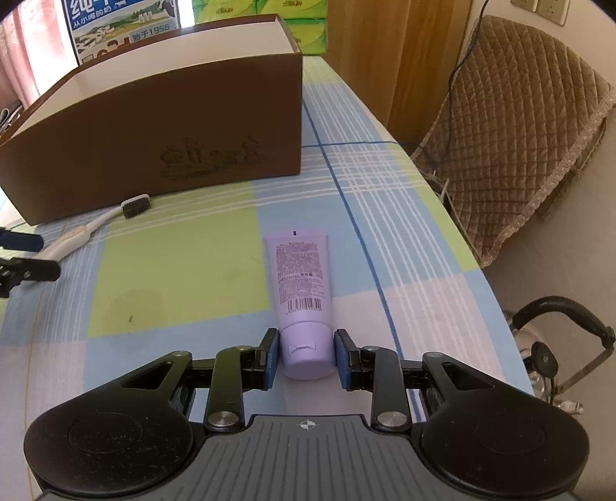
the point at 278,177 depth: 258 millimetres
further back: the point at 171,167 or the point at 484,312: The point at 171,167
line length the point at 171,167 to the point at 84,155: 87 millimetres
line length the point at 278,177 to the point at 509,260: 710 millimetres
